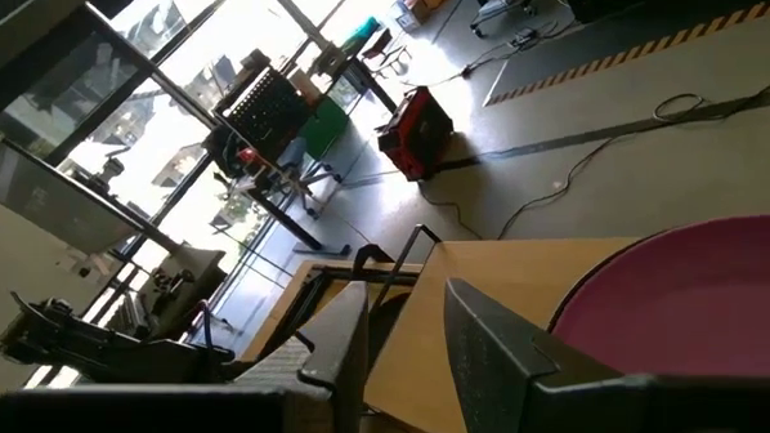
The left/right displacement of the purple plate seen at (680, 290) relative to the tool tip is 8 inches to the right.
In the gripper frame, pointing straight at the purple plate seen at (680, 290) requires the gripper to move down.
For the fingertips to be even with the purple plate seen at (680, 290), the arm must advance 6 inches.
